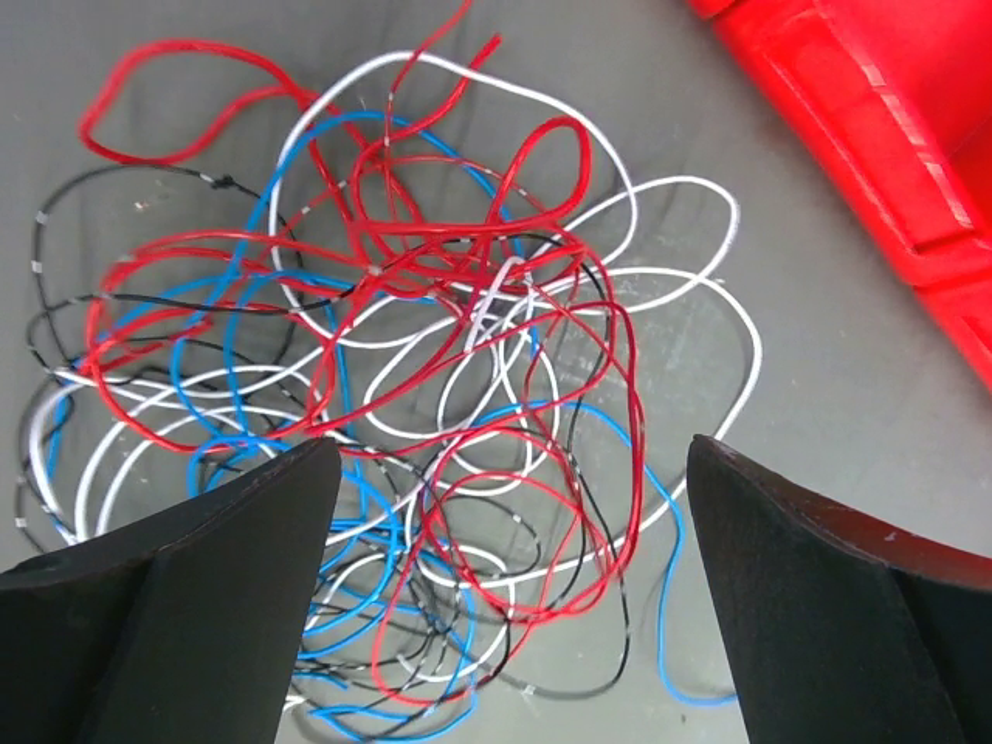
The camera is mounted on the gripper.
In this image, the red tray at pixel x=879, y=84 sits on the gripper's right.
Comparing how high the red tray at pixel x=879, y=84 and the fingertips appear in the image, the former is higher.
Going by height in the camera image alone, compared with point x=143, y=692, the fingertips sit higher.
